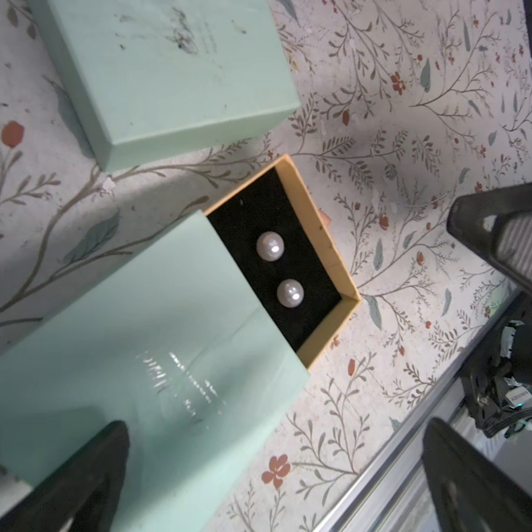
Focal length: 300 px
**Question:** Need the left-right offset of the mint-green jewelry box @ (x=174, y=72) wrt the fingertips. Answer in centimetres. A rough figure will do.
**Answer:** Measured sideways from the fingers, the position of the mint-green jewelry box @ (x=174, y=72) is 4cm to the left.

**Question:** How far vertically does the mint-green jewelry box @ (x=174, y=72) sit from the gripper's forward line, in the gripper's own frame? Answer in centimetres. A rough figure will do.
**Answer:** In the eye-in-hand camera, the up/down gap between the gripper's aim and the mint-green jewelry box @ (x=174, y=72) is 10cm up.

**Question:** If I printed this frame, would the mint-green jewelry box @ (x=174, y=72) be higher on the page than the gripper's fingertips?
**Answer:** Yes.

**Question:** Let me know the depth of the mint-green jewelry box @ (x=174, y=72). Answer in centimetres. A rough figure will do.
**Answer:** The picture puts the mint-green jewelry box @ (x=174, y=72) at a depth of 11cm.

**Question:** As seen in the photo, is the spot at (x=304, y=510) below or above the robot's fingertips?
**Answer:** The spot at (x=304, y=510) appears below the robot's fingertips in the photo.

